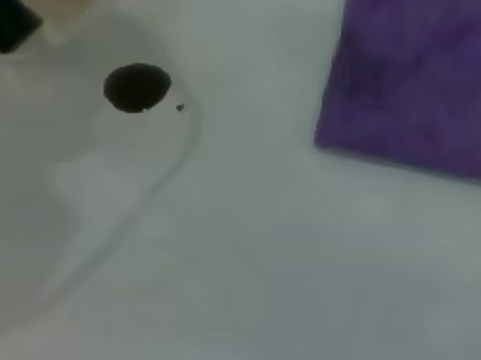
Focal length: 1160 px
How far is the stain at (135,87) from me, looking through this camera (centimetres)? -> 59.8
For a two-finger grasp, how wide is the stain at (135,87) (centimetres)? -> 3.4
